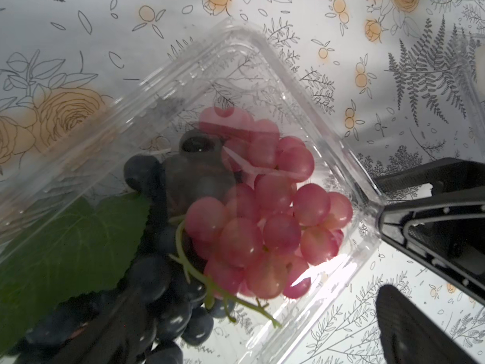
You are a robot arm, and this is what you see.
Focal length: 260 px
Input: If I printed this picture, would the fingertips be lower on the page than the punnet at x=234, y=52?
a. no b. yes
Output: b
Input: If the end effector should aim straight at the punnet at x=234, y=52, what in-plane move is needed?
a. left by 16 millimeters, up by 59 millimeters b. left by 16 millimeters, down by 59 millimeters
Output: a
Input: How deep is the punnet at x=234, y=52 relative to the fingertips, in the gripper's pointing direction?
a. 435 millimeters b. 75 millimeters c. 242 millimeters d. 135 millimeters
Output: d
